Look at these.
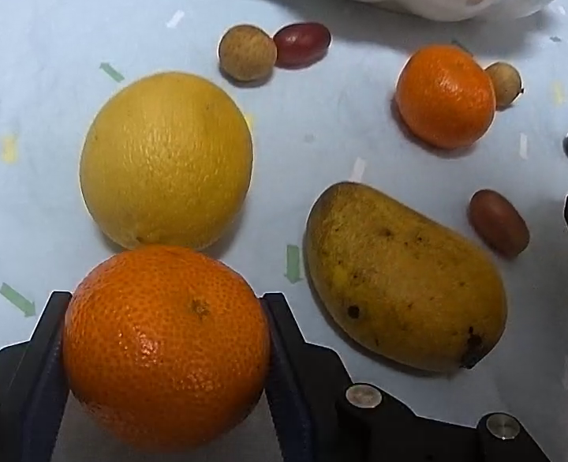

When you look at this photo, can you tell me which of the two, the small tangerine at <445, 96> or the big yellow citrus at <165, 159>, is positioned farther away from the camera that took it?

Of the small tangerine at <445, 96> and the big yellow citrus at <165, 159>, the camera is farther from the small tangerine.

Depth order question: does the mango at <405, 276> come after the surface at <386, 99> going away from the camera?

nope

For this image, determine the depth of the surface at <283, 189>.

From where the picture was taken, the surface at <283, 189> is about 7.2 inches away.

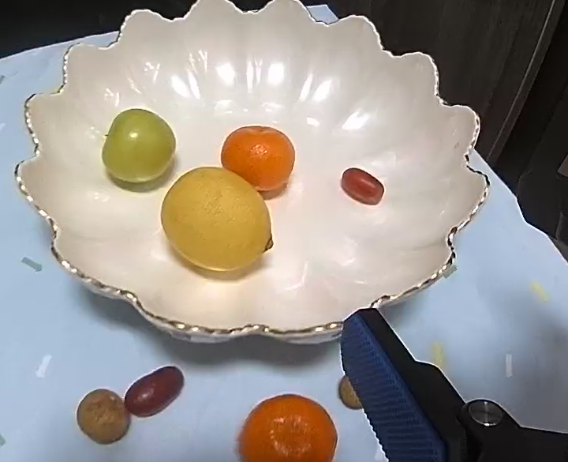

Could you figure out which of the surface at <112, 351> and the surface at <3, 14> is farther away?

Between the surface at <112, 351> and the surface at <3, 14>, the object deeper in the scene is the surface at <3, 14>.

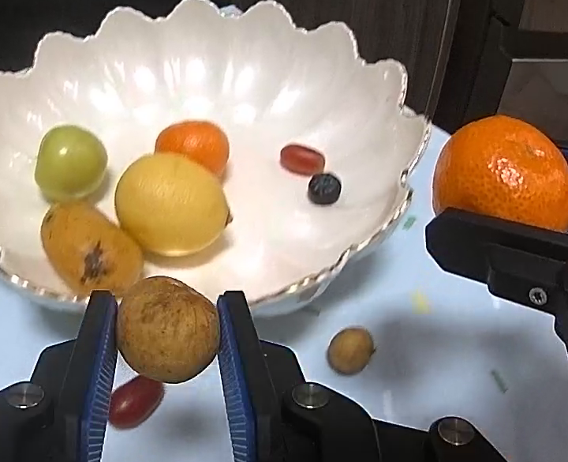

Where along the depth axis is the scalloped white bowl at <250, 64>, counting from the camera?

From where the picture was taken, the scalloped white bowl at <250, 64> is about 14.3 inches away.

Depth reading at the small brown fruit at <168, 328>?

The range from the camera to the small brown fruit at <168, 328> is 4.2 inches.

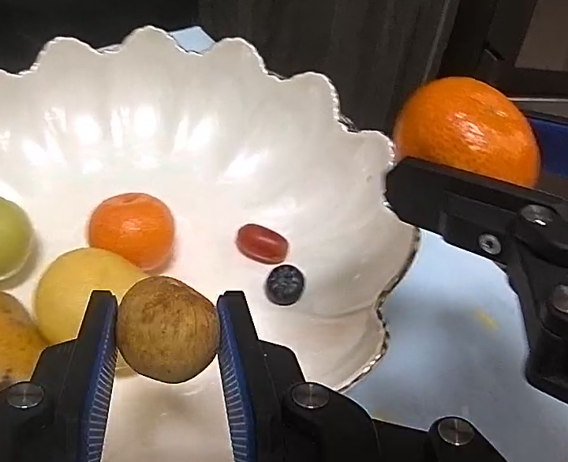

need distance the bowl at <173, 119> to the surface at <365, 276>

The distance of the bowl at <173, 119> from the surface at <365, 276> is about 6.6 inches.

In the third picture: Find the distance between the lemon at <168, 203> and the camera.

The estimated depth of the lemon at <168, 203> from the camera is 9.3 inches.

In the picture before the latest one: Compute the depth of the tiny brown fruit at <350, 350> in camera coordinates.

The tiny brown fruit at <350, 350> lies at roughly 9.0 inches from the camera.

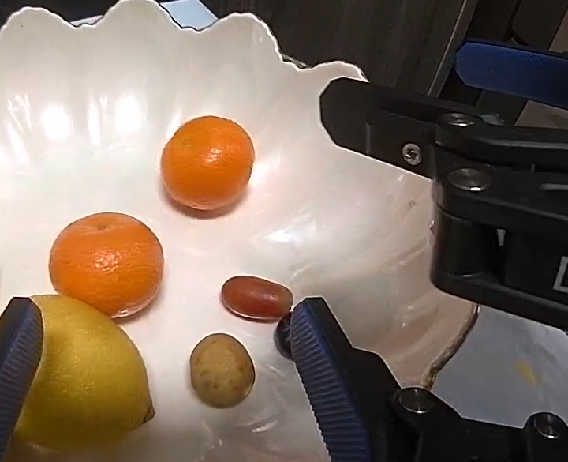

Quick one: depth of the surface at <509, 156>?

The distance between the lens and the surface at <509, 156> is 3.3 inches.

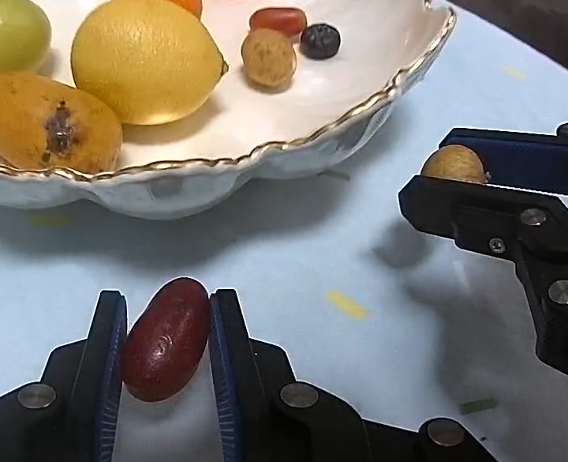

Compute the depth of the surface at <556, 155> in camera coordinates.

The distance between the lens and the surface at <556, 155> is 5.4 inches.

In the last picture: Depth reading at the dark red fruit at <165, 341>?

The dark red fruit at <165, 341> sits 4.3 inches from the camera.

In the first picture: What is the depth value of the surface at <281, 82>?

The surface at <281, 82> has a depth from the camera of 8.4 inches.

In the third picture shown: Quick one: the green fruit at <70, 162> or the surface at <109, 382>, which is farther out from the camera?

Of the surface at <109, 382> and the green fruit at <70, 162>, the one sitting further away is the green fruit at <70, 162>.

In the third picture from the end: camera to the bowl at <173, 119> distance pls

The bowl at <173, 119> appears at a camera distance of 12.3 inches.

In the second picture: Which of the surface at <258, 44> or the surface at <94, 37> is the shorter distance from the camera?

Weighing the surface at <258, 44> against the surface at <94, 37> for camera distance, the nearer is the surface at <258, 44>.

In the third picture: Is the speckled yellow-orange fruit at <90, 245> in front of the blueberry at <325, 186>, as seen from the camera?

yep

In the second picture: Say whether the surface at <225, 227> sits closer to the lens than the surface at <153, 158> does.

yep

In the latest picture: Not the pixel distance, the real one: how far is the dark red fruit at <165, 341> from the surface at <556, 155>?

The distance from the dark red fruit at <165, 341> to the surface at <556, 155> is 5.0 inches.

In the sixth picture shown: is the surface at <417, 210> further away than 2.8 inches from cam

yep

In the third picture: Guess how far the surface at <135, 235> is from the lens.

The surface at <135, 235> is at a depth of 9.6 inches.

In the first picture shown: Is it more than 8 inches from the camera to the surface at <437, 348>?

nope

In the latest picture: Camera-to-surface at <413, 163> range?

The distance from the camera to the surface at <413, 163> is 8.5 inches.

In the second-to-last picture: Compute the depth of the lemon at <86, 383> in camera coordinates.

The camera is separated from the lemon at <86, 383> by 5.4 inches.

